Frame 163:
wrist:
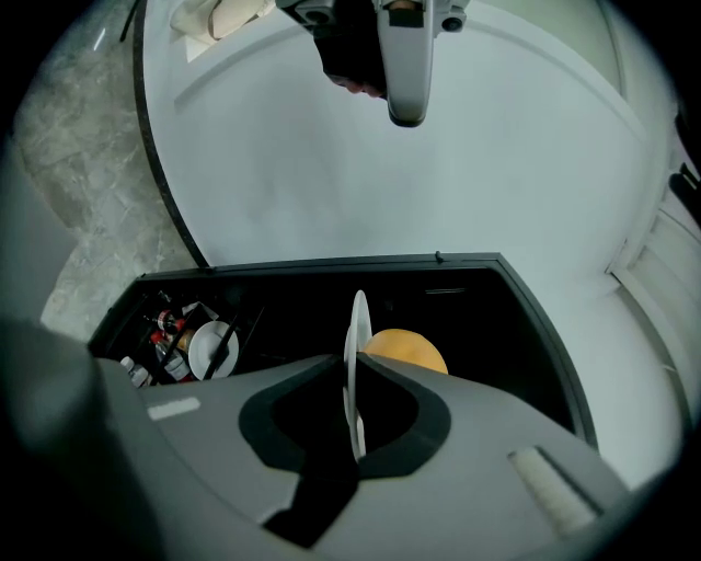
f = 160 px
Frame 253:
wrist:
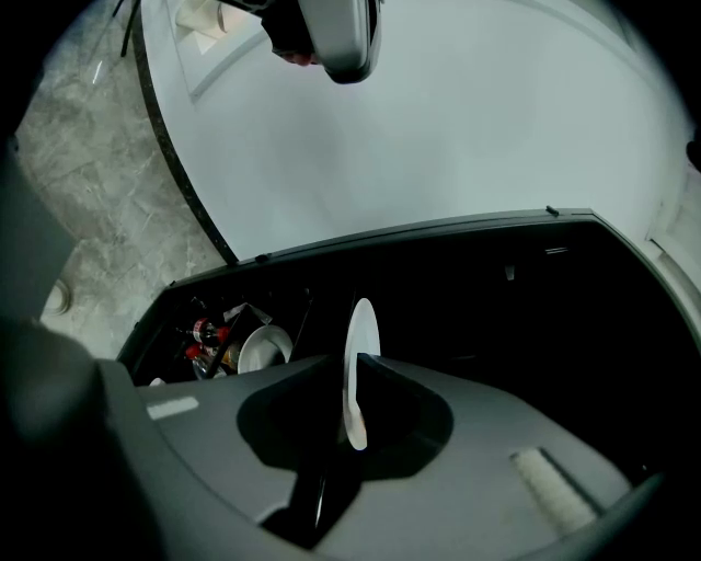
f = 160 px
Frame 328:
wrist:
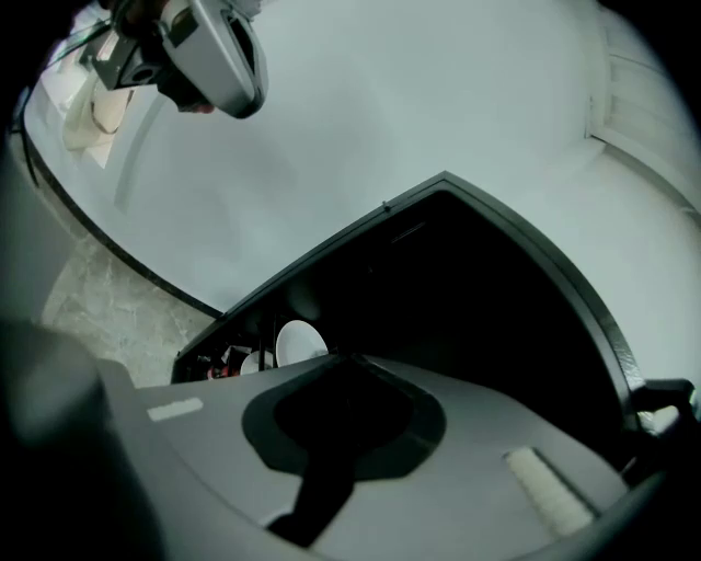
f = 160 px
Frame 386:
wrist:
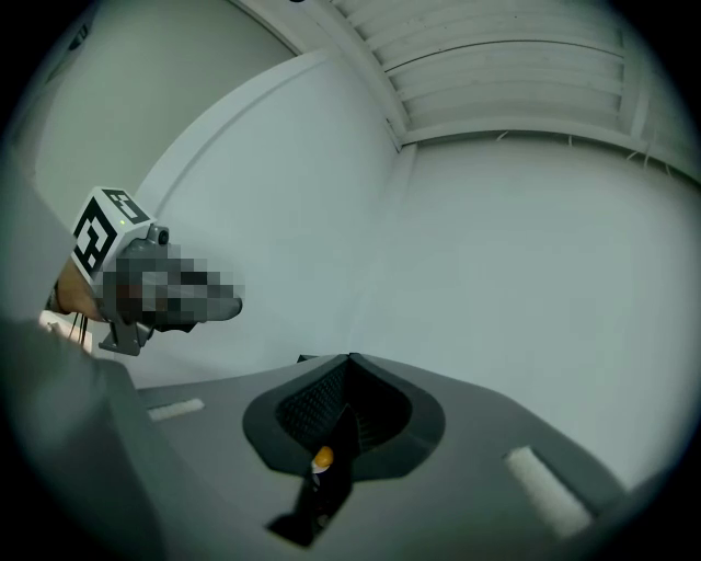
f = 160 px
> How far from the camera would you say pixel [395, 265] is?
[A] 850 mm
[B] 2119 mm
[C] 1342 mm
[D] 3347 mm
[A] 850 mm
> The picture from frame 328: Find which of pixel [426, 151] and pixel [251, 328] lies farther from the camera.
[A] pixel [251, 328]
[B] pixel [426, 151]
[B] pixel [426, 151]
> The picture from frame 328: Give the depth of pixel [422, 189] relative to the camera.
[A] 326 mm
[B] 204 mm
[B] 204 mm
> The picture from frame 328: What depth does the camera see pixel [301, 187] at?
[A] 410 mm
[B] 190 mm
[A] 410 mm
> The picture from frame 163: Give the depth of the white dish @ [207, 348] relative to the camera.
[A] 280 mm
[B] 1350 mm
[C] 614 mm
[A] 280 mm
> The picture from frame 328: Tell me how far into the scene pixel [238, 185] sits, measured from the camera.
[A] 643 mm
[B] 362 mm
[B] 362 mm
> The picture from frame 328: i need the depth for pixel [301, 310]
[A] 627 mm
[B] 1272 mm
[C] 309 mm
[C] 309 mm
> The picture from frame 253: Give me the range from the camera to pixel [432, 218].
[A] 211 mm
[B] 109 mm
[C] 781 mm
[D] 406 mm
[D] 406 mm
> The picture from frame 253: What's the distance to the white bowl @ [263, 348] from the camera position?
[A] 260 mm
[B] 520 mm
[A] 260 mm
